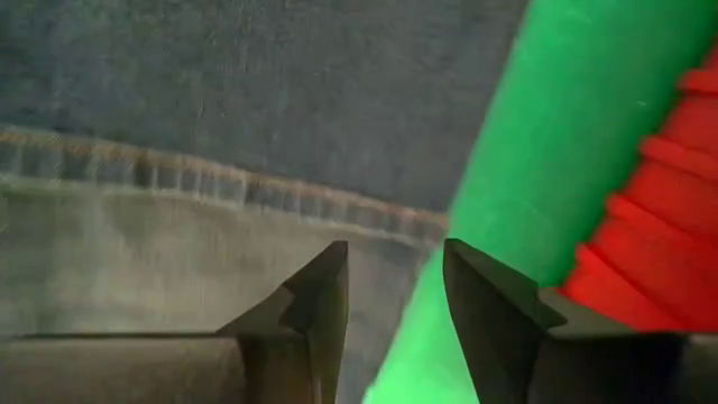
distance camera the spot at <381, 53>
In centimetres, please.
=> 14.9 centimetres.
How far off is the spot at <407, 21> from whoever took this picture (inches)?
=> 5.7 inches.
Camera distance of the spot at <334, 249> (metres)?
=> 0.097 metres.
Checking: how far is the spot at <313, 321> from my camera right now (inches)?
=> 2.4 inches.
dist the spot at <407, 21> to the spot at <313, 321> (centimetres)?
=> 12.8 centimetres.
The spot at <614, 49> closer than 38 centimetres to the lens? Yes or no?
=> Yes.
